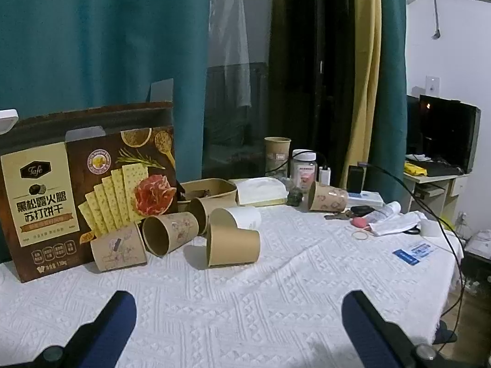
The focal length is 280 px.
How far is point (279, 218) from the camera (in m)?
0.62
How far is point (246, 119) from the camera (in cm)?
143.2
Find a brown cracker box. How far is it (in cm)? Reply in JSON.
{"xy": [47, 172], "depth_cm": 35.4}
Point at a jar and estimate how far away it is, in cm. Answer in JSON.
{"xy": [304, 164], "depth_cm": 73.4}
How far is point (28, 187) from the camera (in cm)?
33.9
